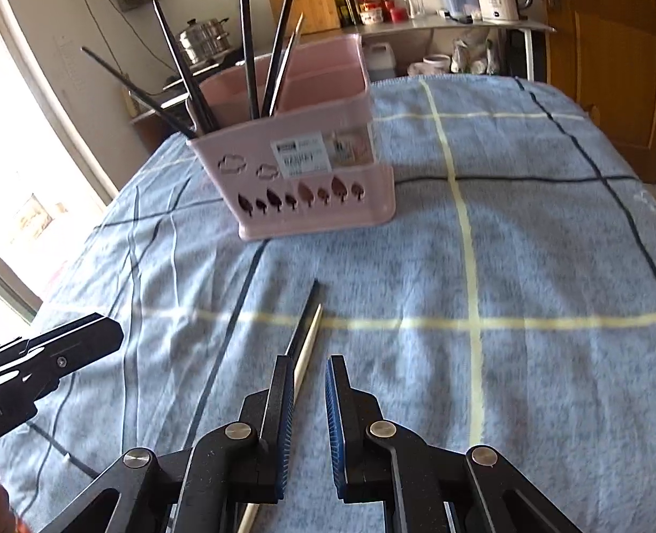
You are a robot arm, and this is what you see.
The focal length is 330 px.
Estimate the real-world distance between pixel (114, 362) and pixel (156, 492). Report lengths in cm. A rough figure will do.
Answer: They're about 24 cm apart.
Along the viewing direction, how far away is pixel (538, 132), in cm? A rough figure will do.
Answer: Estimated at 31 cm.
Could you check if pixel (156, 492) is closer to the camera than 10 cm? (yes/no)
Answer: Yes
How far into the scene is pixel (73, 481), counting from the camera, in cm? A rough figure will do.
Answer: That's 16 cm.
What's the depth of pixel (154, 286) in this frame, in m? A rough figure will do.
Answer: About 0.29 m.
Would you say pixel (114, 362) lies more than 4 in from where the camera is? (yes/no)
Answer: Yes
